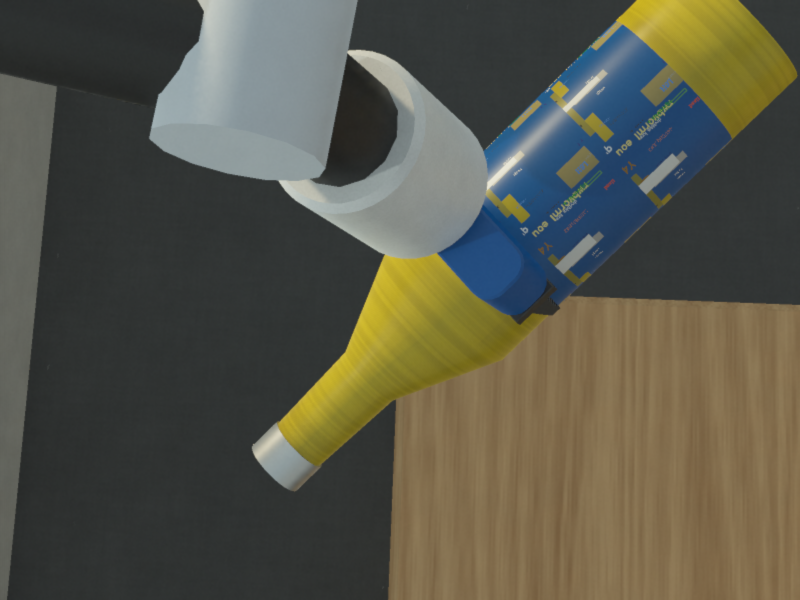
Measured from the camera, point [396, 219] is 58.1 cm away.
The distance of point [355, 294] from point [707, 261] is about 35.0 cm.
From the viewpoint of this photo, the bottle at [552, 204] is 69.6 cm away.
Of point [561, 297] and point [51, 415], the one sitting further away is point [51, 415].
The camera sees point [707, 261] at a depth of 156.3 cm.
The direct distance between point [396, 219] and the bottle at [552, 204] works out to 13.4 cm.
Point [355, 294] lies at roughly 155.7 cm from the camera.
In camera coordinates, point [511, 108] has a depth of 159.2 cm.
